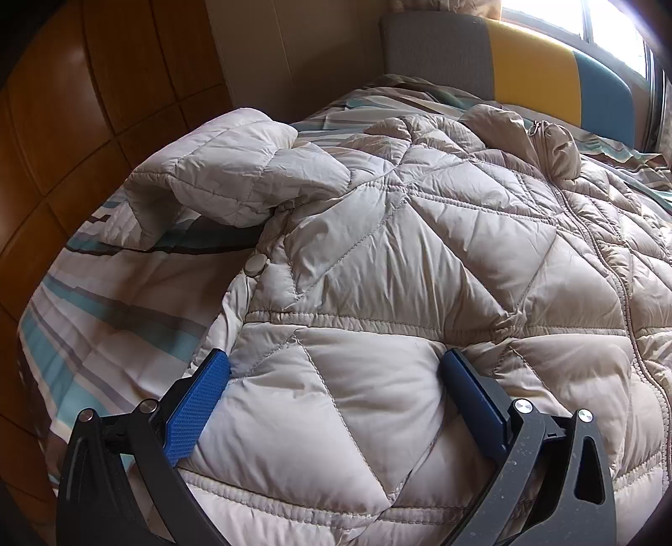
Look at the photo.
<question>Along the viewing direction, how far away is the round snap button at (256, 265)?</question>
<answer>0.128 meters</answer>
<question>The spot at (167, 302) and the round snap button at (256, 265): distance?</question>
<answer>0.104 meters</answer>
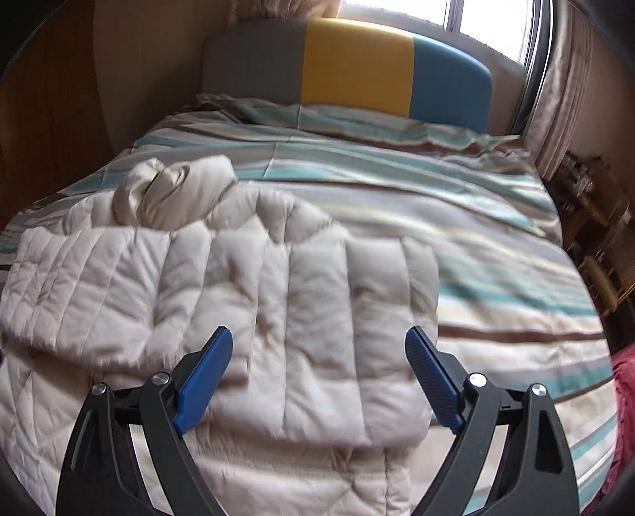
<question>Along the viewing direction, how far away is the striped duvet at (456, 222)?</question>
<answer>0.298 meters</answer>
<question>The striped duvet at (456, 222) and the jacket at (246, 286): distance?</question>
<answer>0.284 meters</answer>
